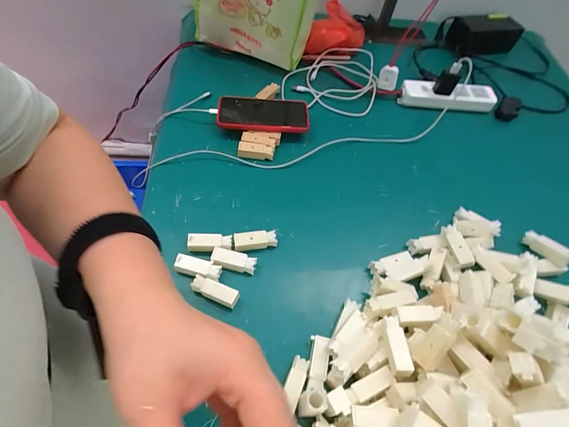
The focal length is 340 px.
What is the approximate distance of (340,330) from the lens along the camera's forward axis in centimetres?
40.8

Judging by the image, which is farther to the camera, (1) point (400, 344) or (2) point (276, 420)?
(1) point (400, 344)

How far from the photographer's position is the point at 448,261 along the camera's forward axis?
49.7 centimetres

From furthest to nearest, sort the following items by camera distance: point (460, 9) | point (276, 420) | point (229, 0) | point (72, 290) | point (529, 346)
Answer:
point (460, 9)
point (229, 0)
point (529, 346)
point (72, 290)
point (276, 420)

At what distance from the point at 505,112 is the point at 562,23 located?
0.347 m

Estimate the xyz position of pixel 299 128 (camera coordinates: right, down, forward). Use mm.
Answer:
(26, -154, 604)

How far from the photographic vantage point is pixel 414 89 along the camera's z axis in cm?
70.3

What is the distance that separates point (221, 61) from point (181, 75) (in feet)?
0.366

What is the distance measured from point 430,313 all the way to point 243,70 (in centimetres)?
59.8

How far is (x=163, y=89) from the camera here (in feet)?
3.285

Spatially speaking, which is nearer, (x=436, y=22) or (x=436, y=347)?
(x=436, y=347)

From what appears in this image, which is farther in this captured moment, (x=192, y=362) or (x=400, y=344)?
(x=400, y=344)

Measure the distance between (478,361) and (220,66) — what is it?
70.8 cm

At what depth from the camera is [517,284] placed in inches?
18.49

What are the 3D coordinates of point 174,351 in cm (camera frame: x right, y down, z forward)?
(-5.2, 6.5, 15.7)

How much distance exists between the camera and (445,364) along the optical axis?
382mm

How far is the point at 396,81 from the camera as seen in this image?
694 millimetres

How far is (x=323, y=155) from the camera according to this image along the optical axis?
23.69 inches

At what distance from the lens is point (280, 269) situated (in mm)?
487

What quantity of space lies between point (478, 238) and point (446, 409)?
28.4 centimetres

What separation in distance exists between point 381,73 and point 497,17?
0.388 m

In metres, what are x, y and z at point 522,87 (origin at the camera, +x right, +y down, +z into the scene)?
(0.552, -0.293, 0.794)

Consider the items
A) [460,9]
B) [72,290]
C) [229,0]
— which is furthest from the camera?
[460,9]
